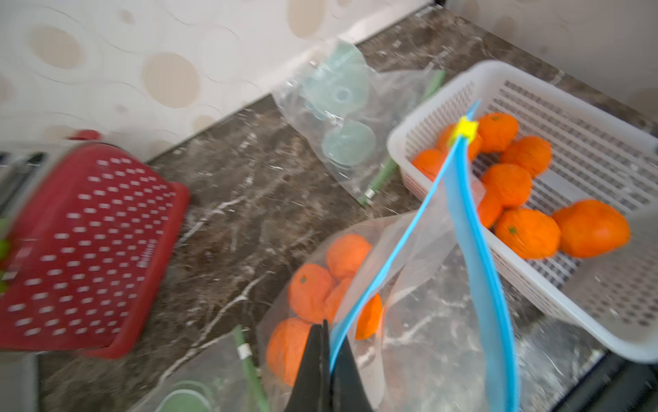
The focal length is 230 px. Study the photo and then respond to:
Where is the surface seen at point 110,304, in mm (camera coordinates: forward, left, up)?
(317, 298, -127)

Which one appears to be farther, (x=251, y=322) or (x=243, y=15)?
(x=243, y=15)

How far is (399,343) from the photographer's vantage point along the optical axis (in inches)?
12.84

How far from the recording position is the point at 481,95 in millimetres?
421

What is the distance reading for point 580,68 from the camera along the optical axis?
0.529m

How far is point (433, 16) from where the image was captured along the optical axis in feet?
2.101

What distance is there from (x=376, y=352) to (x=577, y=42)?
0.748m

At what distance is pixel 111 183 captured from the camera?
314 mm

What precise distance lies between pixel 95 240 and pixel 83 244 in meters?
0.014

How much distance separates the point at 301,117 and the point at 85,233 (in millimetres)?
403

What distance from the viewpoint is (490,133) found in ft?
1.263

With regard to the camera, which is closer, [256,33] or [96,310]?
[96,310]

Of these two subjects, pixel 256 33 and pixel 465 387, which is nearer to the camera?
pixel 465 387

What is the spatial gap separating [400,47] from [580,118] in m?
0.414

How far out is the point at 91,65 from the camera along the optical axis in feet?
1.301

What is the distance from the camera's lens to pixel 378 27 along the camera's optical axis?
2.170 feet

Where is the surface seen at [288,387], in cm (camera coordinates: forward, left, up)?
(27.3, 4.5, -20.2)

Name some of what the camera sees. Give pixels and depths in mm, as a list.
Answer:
- bag (309, 292): 308 mm
- basket (507, 258): 260 mm
